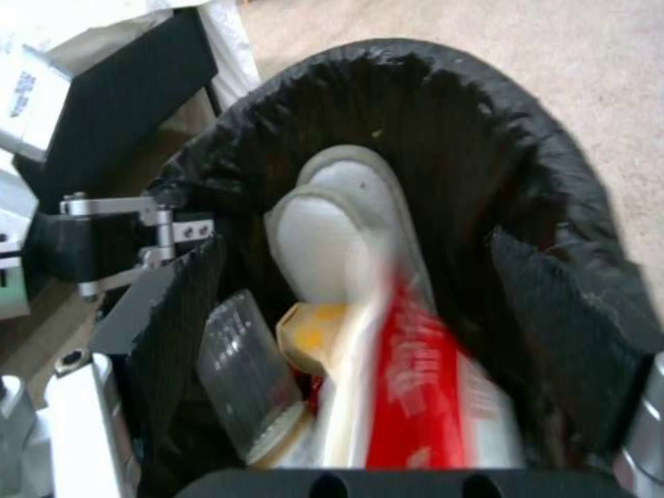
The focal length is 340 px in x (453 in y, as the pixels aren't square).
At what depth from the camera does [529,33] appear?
993mm

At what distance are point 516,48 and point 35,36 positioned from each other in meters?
1.124

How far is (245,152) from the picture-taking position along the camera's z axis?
9.68 inches

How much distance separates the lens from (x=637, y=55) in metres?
0.791

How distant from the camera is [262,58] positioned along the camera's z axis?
5.058ft

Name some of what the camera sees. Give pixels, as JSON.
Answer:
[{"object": "red-and-white packet", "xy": [417, 387]}, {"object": "clear bottle", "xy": [241, 366]}]

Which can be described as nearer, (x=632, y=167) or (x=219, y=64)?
(x=632, y=167)

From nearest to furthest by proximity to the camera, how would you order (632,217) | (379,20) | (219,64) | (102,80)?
(632,217) → (102,80) → (219,64) → (379,20)

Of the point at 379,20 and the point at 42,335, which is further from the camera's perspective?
the point at 379,20

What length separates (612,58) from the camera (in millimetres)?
813

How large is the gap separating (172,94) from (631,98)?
103.6cm

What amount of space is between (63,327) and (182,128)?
1.544 feet

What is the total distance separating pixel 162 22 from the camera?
31.22 inches

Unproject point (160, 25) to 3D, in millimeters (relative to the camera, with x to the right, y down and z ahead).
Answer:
(-399, -392, 790)

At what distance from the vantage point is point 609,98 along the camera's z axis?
2.397 ft

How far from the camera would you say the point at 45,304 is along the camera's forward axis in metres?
0.845

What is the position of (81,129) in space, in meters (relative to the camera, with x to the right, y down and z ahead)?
(-0.520, -0.187, 0.704)

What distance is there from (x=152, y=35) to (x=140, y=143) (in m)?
0.187
